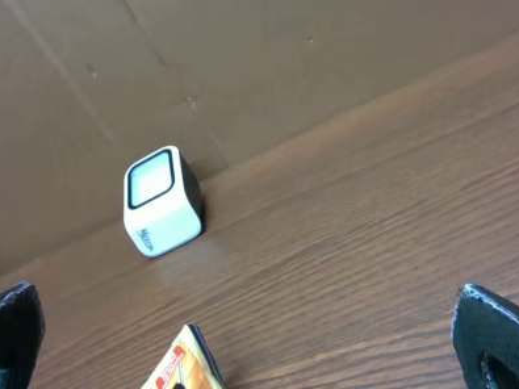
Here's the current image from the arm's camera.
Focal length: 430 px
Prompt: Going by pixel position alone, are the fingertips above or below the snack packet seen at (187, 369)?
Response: The fingertips appear above the snack packet seen at (187, 369) in the photo.

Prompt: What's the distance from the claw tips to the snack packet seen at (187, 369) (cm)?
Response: Distance is 20.7 centimetres.

